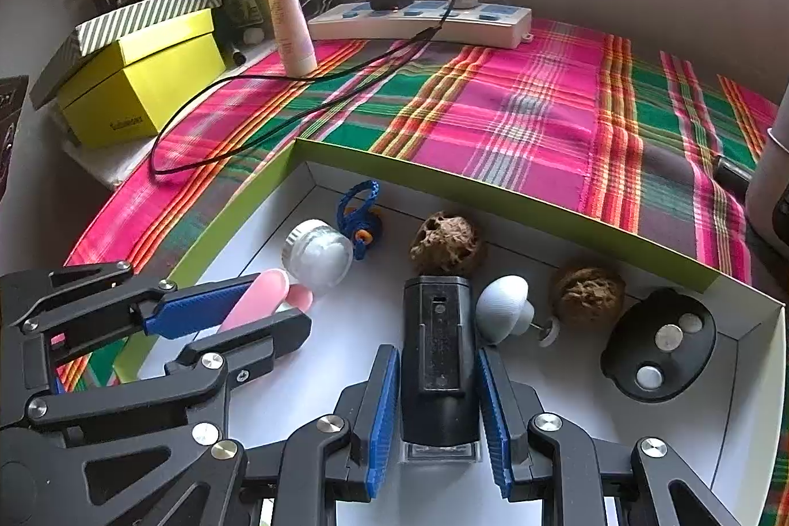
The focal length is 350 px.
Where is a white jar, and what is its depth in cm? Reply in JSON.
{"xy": [316, 255], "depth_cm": 13.4}
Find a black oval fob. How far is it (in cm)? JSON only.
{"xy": [658, 344], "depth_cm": 10.2}
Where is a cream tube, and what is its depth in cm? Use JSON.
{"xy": [287, 7], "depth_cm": 22.9}
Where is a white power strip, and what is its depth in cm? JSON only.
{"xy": [419, 25], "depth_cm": 29.3}
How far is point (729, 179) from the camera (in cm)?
16.6
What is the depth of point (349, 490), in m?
0.065
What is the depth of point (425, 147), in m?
0.201
